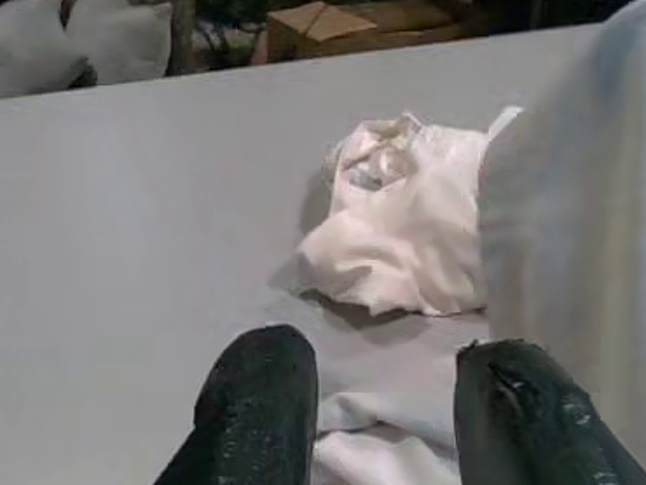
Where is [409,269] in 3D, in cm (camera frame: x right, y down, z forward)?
(4.5, 1.5, 37.0)

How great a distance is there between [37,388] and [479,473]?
0.918ft

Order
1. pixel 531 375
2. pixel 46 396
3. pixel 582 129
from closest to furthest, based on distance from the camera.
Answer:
pixel 531 375 → pixel 582 129 → pixel 46 396

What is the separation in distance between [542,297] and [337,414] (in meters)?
0.11

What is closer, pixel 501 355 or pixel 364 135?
pixel 501 355

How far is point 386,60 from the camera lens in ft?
2.66

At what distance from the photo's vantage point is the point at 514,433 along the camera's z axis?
7.2 centimetres

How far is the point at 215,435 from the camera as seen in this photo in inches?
2.75

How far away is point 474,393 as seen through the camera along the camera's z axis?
0.09 meters

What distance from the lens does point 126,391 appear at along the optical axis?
31.4 cm

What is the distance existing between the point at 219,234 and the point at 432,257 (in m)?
0.14

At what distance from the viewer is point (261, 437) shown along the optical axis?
0.07 m

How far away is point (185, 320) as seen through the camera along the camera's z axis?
0.36m

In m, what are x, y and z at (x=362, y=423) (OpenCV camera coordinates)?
(0.015, 0.071, 0.271)

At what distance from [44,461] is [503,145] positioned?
215mm

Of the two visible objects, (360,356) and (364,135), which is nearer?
(360,356)

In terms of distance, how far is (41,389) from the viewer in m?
0.32

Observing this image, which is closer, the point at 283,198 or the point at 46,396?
the point at 46,396

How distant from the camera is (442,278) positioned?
0.36 m

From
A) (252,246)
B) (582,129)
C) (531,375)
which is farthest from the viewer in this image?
(252,246)

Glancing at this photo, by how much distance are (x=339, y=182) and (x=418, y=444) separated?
21.5 cm

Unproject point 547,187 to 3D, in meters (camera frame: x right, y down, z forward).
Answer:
(0.065, -0.016, 0.206)
